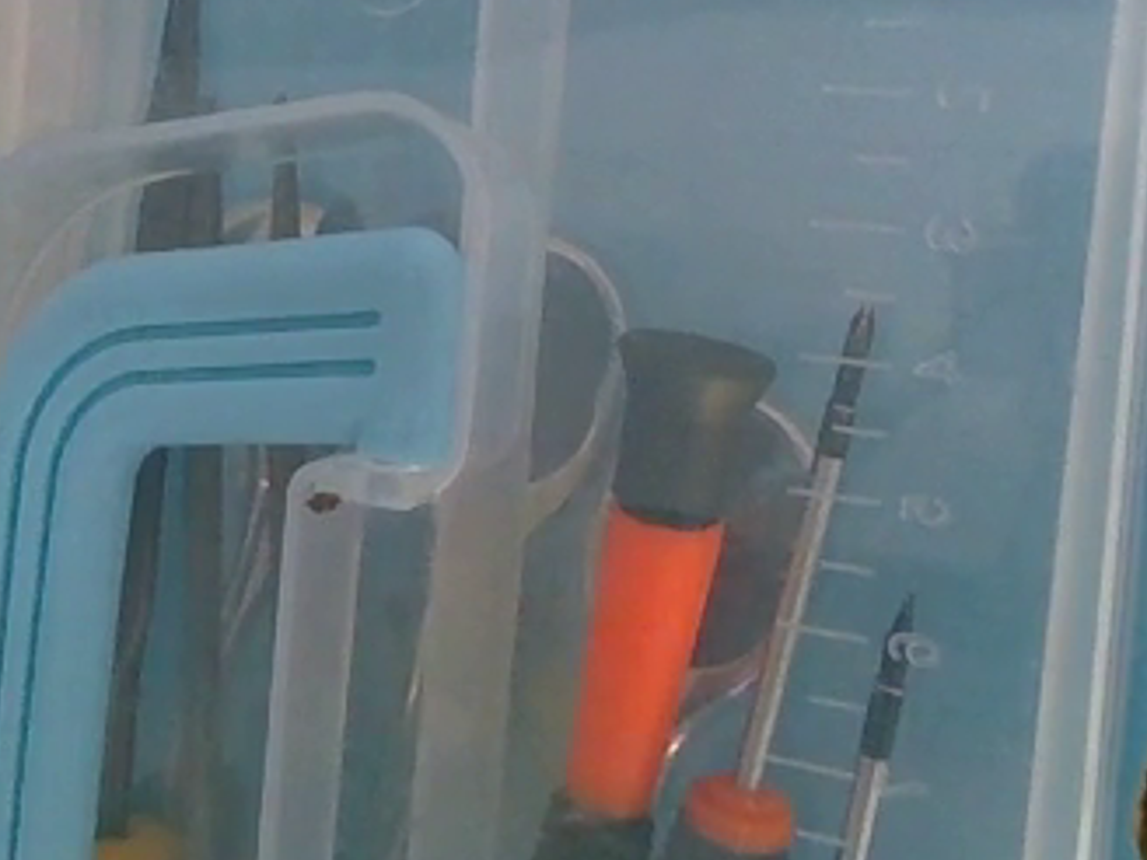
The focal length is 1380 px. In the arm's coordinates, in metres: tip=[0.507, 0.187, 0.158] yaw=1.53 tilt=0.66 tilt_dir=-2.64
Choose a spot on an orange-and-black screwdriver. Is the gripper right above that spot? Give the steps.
Orange-and-black screwdriver: pixel (592, 851)
Spot straight below the gripper: (693, 629)
Gap right in the picture ~ -0.010 m
Gap up in the picture ~ -0.022 m
Picture right, in the arm's axes = (cos(yaw), sin(yaw)) = (cos(1.53), sin(1.53)) = (0.041, 0.999)
Picture up, in the arm's axes = (-sin(yaw), cos(yaw)) = (-0.999, 0.041)
Move = gap right * picture right + gap up * picture up = -0.010 * (0.041, 0.999) + (-0.022) * (-0.999, 0.041) = (0.022, -0.011) m
New position = tip + move = (0.507, 0.187) + (0.022, -0.011) = (0.529, 0.176) m
Length of the move = sqrt(0.022**2 + (-0.011)**2) = 0.025 m
Lined up (within 0.02 m)? 0.025 >= 0.02, so no
